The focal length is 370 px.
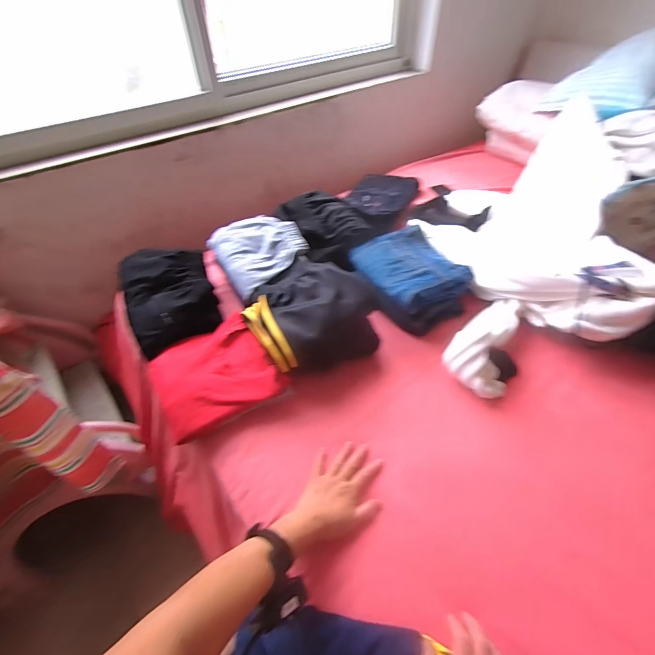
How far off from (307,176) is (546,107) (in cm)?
85.0

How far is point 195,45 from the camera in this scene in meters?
0.941

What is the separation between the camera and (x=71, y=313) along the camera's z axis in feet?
3.341

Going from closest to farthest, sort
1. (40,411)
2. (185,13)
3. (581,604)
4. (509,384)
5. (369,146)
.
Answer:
(581,604), (40,411), (509,384), (185,13), (369,146)

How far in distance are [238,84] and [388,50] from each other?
2.153 feet

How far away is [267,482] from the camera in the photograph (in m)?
0.606

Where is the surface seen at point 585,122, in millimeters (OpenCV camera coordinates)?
(660, -526, 939)

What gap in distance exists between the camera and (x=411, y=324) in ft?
2.712

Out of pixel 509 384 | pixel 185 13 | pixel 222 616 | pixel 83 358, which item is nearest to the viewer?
pixel 222 616

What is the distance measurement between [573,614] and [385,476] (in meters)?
0.283

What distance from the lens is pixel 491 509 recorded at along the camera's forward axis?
56.2 centimetres

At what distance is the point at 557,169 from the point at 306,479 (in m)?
1.027

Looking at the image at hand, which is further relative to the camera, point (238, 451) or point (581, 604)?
point (238, 451)

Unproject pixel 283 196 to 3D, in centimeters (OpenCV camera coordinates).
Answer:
(-15.3, -45.2, 126.4)

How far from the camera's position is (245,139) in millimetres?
1107

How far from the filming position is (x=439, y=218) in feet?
3.484

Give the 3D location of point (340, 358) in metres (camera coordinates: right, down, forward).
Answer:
(0.025, 0.060, 0.714)

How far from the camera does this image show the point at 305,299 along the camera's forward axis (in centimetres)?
74.0

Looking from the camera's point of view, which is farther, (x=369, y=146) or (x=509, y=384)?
(x=369, y=146)

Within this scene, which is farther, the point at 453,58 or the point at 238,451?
the point at 453,58

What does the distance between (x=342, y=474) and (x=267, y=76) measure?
1.233 m

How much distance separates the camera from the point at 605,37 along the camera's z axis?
1659 mm

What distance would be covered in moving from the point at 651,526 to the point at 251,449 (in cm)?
61.4
